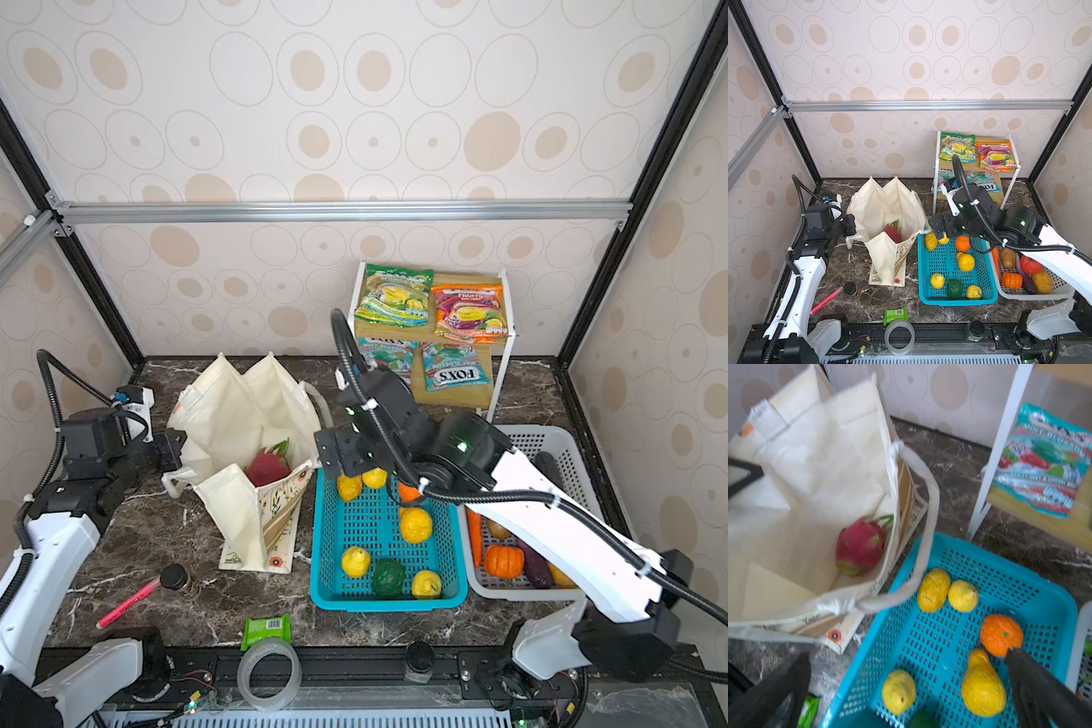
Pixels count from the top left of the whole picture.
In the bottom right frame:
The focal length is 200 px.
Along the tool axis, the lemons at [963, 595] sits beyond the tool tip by 22 centimeters.
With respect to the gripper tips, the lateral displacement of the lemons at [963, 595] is 10 centimeters right.
